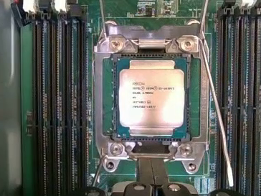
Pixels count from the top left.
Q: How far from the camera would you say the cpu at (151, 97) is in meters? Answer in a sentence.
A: The depth is 0.184 meters.
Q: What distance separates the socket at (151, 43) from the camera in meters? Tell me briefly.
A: Looks like 0.184 meters.
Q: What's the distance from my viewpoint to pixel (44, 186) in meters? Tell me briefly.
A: Estimated at 0.199 meters.
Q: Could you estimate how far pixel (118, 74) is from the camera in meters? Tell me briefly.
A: Depth: 0.186 meters.
